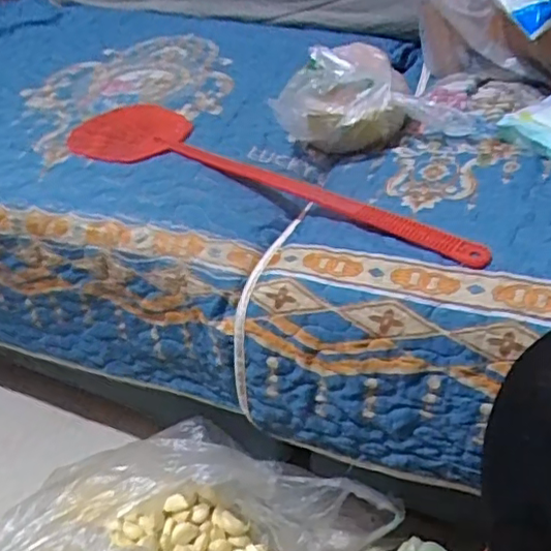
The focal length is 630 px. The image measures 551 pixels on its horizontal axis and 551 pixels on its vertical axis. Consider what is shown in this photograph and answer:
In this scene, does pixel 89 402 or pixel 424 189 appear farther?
pixel 89 402

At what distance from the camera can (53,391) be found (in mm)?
972

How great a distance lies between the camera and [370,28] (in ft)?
2.691

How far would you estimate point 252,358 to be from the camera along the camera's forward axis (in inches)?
23.54

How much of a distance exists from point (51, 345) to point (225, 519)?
306mm

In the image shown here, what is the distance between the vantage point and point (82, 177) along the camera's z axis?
67.1 centimetres

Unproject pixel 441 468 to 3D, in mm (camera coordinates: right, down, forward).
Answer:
(157, 182, 595)

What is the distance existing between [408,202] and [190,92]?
0.334 metres

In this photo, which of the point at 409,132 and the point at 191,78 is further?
the point at 191,78

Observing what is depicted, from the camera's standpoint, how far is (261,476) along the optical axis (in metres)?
0.682

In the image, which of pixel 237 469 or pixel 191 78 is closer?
pixel 237 469

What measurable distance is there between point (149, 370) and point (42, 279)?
0.158 metres

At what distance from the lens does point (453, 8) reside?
67.3 cm

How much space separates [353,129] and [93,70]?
417 mm

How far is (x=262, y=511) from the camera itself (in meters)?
0.700

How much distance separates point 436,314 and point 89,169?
0.396m

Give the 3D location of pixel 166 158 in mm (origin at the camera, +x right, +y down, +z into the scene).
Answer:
(-116, -125, 675)

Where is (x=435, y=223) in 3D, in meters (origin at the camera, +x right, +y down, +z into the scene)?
(0.141, -0.045, 0.557)

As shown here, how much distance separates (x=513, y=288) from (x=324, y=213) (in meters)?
0.193

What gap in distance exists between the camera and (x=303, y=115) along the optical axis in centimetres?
65.2

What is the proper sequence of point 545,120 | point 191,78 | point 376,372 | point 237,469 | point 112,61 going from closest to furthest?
point 376,372 → point 545,120 → point 237,469 → point 191,78 → point 112,61

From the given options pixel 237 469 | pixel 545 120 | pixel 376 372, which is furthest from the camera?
pixel 237 469

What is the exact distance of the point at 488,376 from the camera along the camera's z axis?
20.46 inches
